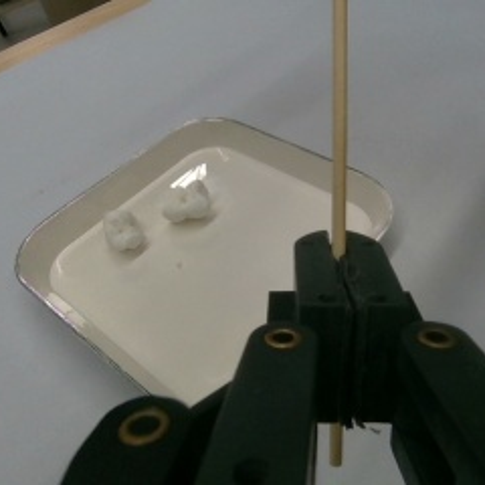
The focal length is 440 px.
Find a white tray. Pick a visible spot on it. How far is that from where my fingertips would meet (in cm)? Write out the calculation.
Where the fingertips would meet: pixel (326, 271), depth: about 11.4 cm
White tray: pixel (164, 306), depth: about 20.9 cm
Forward = object depth - fingertip depth = 20.9 - 11.4 = 9.5 cm
Right of the fingertips: about -6.9 cm
Down from the fingertips: about 2.3 cm
Total distance = sqrt(forward^2 + right^2 + down^2) = sqrt(9.5^2 + (-6.9)^2 + 2.3^2) = 12.0 cm
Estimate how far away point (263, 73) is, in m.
0.35
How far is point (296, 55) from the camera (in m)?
0.37
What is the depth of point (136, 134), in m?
0.31
